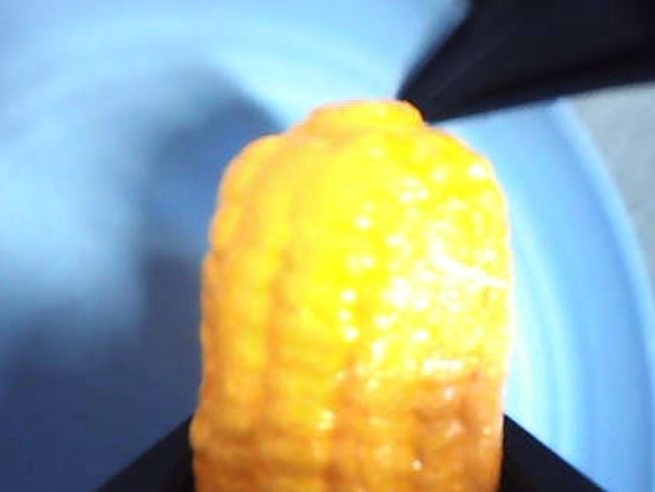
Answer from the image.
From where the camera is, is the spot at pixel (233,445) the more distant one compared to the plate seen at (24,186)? No.
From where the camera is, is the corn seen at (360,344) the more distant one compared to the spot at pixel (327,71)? No.
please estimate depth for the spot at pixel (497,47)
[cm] Roughly 10.9 centimetres.
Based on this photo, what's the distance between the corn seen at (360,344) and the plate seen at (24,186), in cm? Roughly 10.8 centimetres.
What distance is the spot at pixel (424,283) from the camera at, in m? Roughly 0.083 metres.
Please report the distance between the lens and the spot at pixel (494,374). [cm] Roughly 8.9 centimetres.
